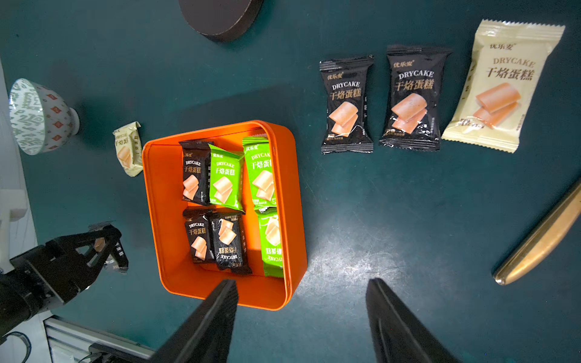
(1) To get the yellow packet seen at column 513, row 48 to the orange storage box seen at column 190, row 280, which way does it have to go in the frame: down or up?
Solution: Down
(2) To put the black cookie packet seen at column 343, row 73 where the yellow packet seen at column 513, row 48 is, should it go right or left in the photo?
Solution: Right
(3) To get the black cookie packet seen at column 343, row 73 onto the orange storage box seen at column 190, row 280, is the required image direction down or up?
Solution: Down
(4) Which direction in the image, down or up, should the green packet seen at column 227, row 161 be moved toward the black cookie packet seen at column 343, row 73?
Solution: Up
